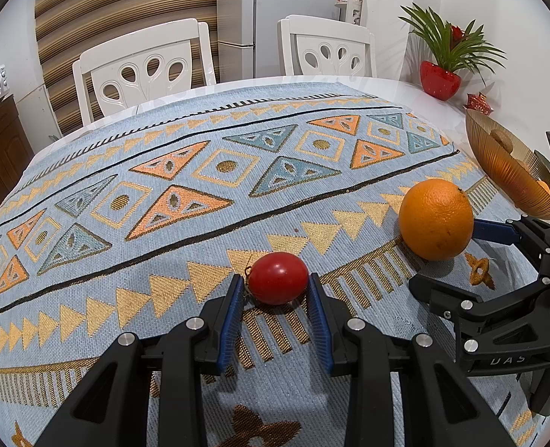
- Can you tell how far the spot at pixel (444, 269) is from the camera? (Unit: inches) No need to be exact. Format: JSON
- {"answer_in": 5}
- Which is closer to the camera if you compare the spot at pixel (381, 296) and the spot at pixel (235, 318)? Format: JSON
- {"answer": "spot at pixel (235, 318)"}
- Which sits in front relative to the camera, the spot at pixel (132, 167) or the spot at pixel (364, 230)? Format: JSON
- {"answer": "spot at pixel (364, 230)"}
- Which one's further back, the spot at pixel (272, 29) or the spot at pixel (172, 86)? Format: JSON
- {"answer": "spot at pixel (272, 29)"}
